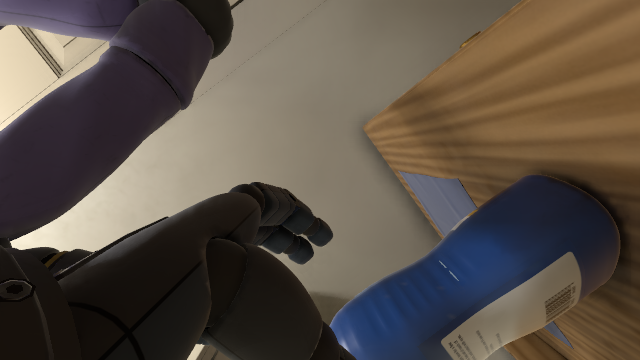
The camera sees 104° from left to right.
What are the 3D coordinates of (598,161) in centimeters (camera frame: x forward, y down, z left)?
(13.1, -1.0, -14.5)

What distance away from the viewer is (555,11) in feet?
0.35

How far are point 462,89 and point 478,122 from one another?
0.03m

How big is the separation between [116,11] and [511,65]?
0.34 meters

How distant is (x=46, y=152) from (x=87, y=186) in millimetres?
36

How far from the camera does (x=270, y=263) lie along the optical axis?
2.89 inches

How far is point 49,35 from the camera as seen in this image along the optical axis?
51.9cm

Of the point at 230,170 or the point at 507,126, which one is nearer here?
the point at 507,126

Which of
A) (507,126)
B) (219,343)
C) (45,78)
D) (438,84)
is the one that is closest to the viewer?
(219,343)

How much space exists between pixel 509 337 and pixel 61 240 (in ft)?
2.54

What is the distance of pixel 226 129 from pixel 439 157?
41.9cm

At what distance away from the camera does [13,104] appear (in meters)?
0.52

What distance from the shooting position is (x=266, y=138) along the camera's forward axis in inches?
21.01

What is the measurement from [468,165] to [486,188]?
0.092ft

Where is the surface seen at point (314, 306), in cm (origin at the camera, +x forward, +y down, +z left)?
(8.0, 4.0, 0.2)

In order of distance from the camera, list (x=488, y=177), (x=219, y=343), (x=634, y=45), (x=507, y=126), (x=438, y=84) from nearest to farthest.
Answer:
1. (x=219, y=343)
2. (x=634, y=45)
3. (x=507, y=126)
4. (x=438, y=84)
5. (x=488, y=177)

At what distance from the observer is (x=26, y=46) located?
1.685 feet

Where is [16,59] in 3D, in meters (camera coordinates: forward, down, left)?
(0.515, -0.246, 0.619)

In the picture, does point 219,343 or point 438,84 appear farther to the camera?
point 438,84

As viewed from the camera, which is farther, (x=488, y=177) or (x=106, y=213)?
(x=106, y=213)

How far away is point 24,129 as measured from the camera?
17.3 cm

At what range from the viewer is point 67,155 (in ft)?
0.60

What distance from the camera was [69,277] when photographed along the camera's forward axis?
0.160ft
